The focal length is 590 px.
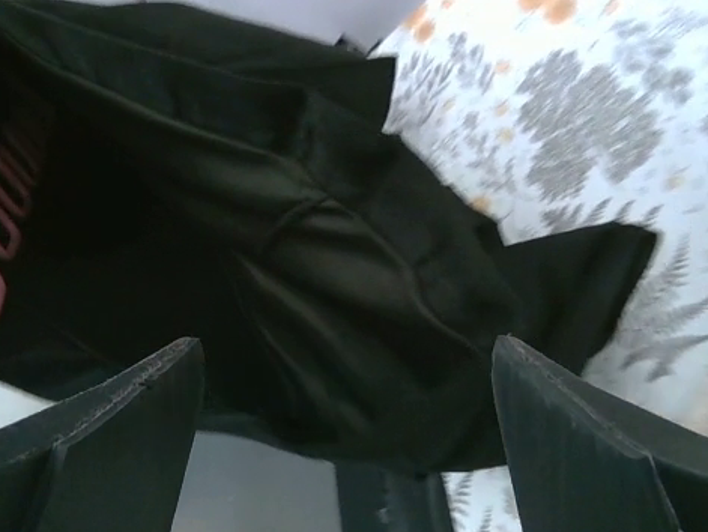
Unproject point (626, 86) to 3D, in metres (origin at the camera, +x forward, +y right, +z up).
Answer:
(0.447, 0.206, 0.136)

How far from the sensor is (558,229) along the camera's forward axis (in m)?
0.45

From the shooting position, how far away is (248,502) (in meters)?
0.63

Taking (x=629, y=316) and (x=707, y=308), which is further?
(x=629, y=316)

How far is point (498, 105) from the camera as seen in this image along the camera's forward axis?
537 mm

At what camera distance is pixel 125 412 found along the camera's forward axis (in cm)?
9.8

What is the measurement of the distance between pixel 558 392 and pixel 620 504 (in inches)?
1.07

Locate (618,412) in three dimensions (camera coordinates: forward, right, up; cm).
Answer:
(9.4, 4.2, -2.3)

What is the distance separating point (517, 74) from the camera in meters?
0.53

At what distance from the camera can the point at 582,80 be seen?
1.568ft

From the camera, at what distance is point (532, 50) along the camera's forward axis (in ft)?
1.73

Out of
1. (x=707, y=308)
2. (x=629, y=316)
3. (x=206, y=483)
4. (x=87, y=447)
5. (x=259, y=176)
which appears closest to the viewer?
(x=87, y=447)

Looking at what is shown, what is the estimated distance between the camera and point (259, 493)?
2.028 ft

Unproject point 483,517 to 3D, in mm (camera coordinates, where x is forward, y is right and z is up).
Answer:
(424, 94, -182)

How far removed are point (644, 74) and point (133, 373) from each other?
44.6 centimetres

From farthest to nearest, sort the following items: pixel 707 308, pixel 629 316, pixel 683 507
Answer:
pixel 629 316 → pixel 707 308 → pixel 683 507

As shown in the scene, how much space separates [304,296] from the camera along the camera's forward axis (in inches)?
9.88

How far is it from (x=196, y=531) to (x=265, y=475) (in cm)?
14.2

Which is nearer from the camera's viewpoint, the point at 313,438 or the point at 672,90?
the point at 313,438

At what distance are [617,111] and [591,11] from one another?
0.11 meters

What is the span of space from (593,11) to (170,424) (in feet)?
1.65

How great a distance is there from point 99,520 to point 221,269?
173 millimetres

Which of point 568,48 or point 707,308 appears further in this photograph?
point 568,48
